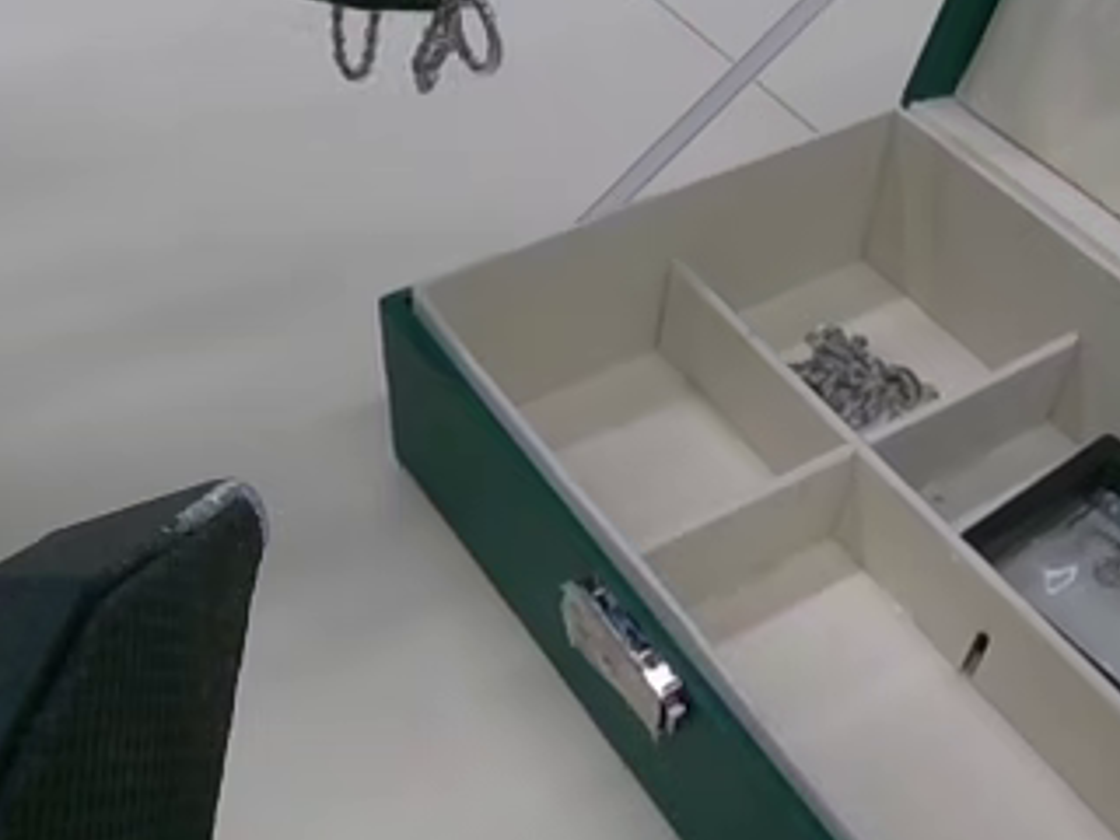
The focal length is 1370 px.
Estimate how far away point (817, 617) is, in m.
0.336
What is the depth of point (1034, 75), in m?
0.381
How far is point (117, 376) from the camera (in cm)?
38.5
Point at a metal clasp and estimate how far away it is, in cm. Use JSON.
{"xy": [607, 638], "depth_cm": 27.3}
